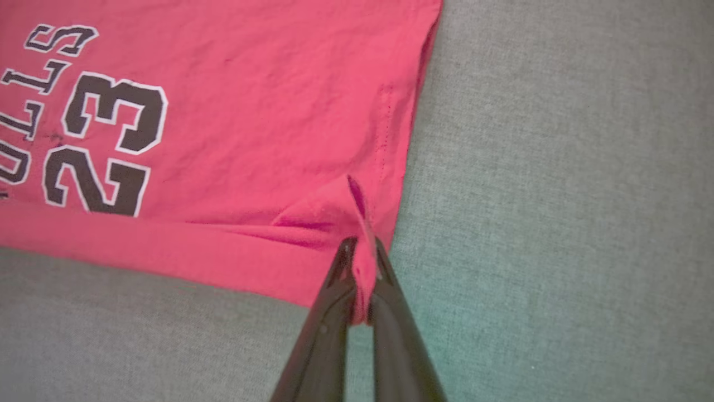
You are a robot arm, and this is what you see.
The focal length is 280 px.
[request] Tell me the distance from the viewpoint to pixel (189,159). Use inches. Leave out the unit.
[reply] 6.0
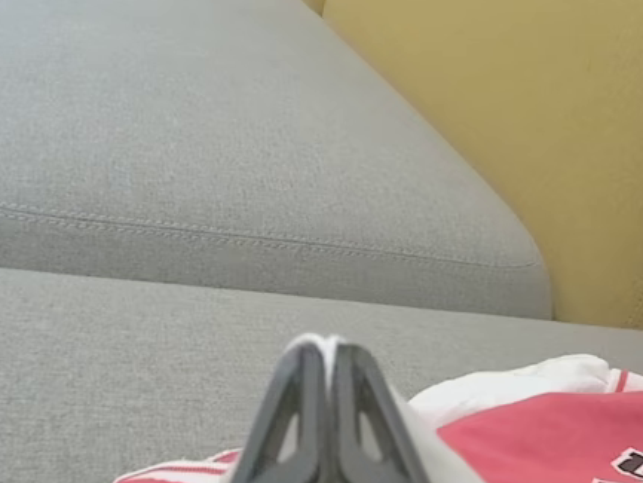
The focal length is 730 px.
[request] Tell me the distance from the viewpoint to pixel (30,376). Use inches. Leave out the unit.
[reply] 11.1
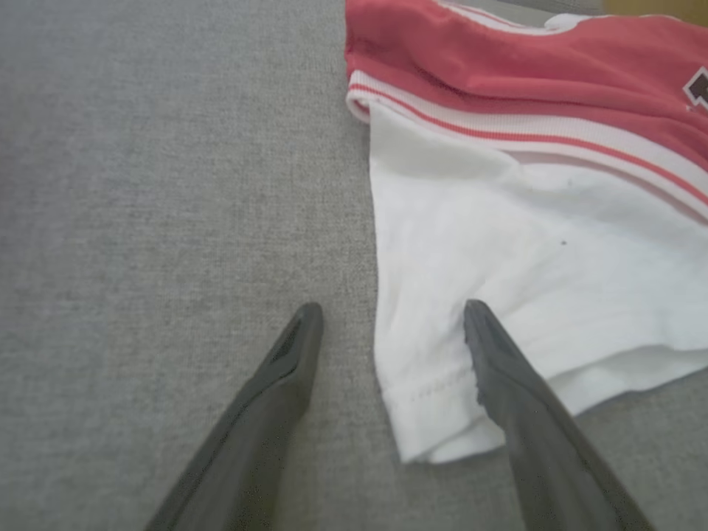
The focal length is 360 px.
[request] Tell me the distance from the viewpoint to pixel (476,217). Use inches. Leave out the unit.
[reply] 4.6
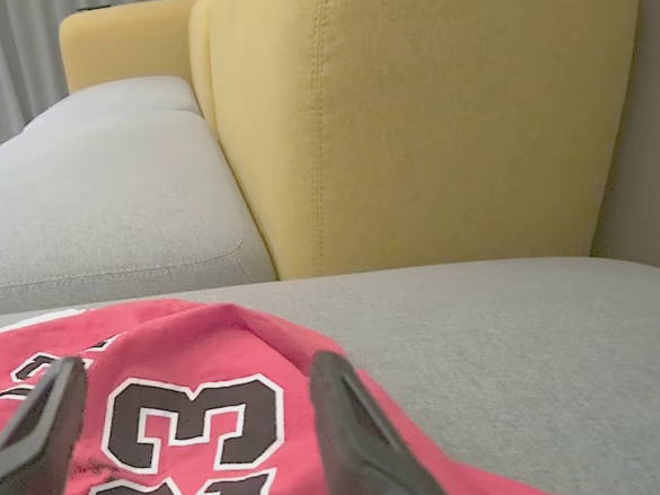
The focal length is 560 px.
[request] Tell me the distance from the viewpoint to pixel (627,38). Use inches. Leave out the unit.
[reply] 22.2
